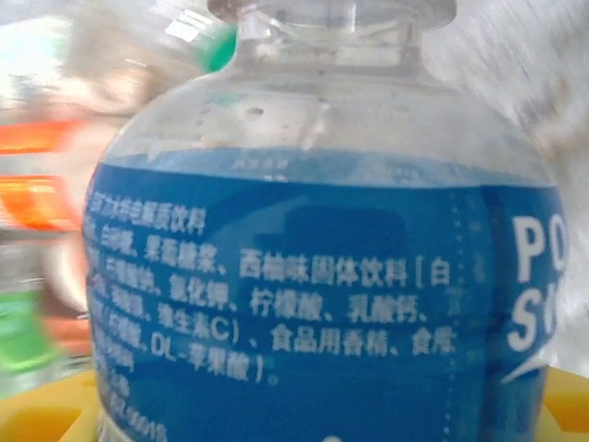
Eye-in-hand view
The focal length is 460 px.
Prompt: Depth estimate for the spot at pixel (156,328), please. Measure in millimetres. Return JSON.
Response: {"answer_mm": 55}

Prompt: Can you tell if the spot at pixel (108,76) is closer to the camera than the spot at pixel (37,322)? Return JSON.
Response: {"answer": false}

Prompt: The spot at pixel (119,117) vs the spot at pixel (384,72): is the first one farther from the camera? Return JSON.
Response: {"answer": true}

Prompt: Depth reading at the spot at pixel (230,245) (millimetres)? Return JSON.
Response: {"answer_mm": 51}

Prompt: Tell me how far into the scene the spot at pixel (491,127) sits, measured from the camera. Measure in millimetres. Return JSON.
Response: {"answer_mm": 63}

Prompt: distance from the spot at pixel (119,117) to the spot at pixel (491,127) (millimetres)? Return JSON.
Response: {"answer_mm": 239}

